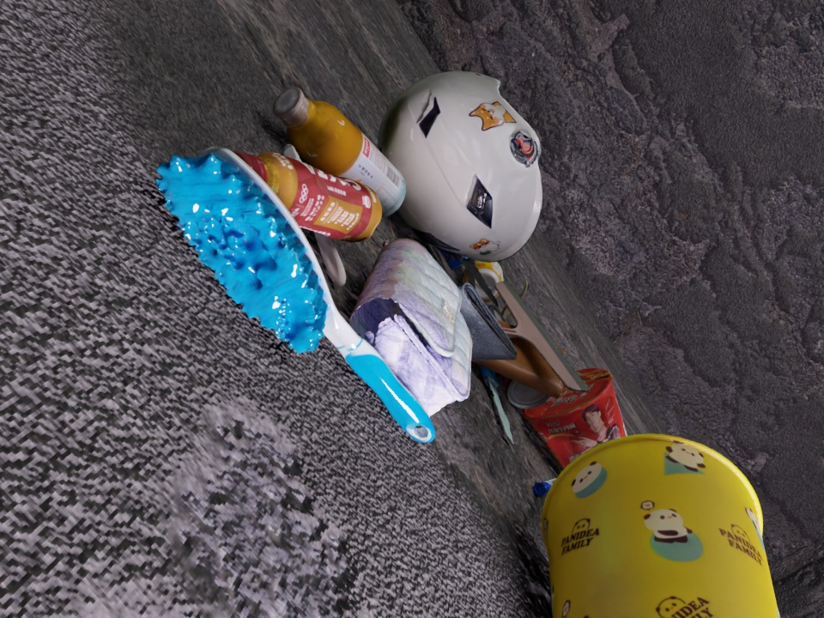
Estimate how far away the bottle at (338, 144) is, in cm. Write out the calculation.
Endpoints: (279, 95), (399, 209)
Actual size ≈ 18.1 cm
Size in the image = √((399 − 279)² + (209 − 95)²) = 166 px
Focal length ≈ 790 px
Depth = focal length × actual size / size in the image = 790 × 18.1 / 166 = 86.1 cm
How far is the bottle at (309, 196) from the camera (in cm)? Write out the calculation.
Endpoints: (235, 152), (381, 206)
Actual size ≈ 13.4 cm
Size in the image = √((381 − 235)² + (206 − 152)²) = 156 px
Depth = focal length × actual size / size in the image = 790 × 13.4 / 156 = 67.9 cm
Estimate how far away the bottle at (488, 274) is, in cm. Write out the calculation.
Endpoints: (463, 278), (504, 278)
Actual size ≈ 6.4 cm
Size in the image = 504 − 463 = 41 px
Depth = focal length × actual size / size in the image = 790 × 6.4 / 41 = 123.3 cm
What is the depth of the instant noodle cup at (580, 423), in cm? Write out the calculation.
Endpoints: (534, 429), (612, 375)
Actual size ≈ 13.5 cm
Size in the image = √((612 − 534)² + (429 − 375)²) = 95 px
Depth = focal length × actual size / size in the image = 790 × 13.5 / 95 = 112.3 cm
